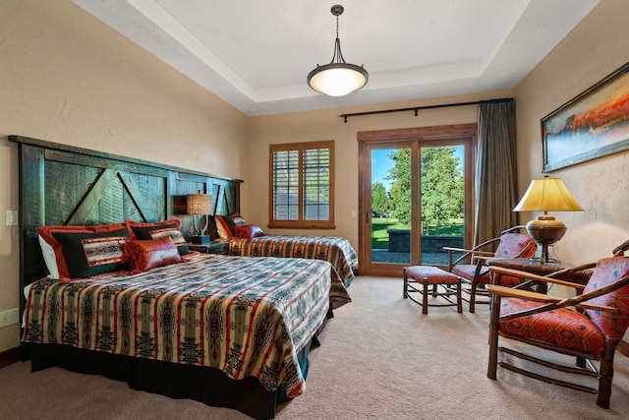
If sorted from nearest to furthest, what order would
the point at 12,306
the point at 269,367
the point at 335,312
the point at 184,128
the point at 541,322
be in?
1. the point at 269,367
2. the point at 541,322
3. the point at 12,306
4. the point at 335,312
5. the point at 184,128

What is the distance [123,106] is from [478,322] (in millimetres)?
4509

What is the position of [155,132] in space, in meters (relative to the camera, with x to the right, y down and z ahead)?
(-2.00, -0.98, 3.48)

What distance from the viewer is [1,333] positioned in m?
2.14

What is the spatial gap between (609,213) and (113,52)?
5015 mm

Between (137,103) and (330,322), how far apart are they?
3323 millimetres

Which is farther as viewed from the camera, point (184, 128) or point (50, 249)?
point (184, 128)

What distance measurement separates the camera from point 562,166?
301 cm

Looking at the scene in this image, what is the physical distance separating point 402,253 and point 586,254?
258 cm

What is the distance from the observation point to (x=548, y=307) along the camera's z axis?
1.76 m

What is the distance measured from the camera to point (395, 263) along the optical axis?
4.99 metres

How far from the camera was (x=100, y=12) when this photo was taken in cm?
270

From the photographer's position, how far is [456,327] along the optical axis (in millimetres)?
2828

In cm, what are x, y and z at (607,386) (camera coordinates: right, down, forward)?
(174, 105, 165)

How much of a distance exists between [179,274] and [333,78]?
2388 mm

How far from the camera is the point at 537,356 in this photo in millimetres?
2240

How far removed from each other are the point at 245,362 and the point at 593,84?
373 cm

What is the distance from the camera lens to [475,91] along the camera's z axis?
447 cm

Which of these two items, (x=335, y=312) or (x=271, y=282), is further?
(x=335, y=312)

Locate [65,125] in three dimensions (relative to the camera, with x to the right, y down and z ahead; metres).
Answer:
(-2.28, -0.77, 2.53)

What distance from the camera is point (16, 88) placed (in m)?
2.20

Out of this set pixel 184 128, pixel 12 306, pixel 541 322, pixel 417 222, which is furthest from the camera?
pixel 417 222

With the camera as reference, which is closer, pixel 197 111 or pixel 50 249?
pixel 50 249
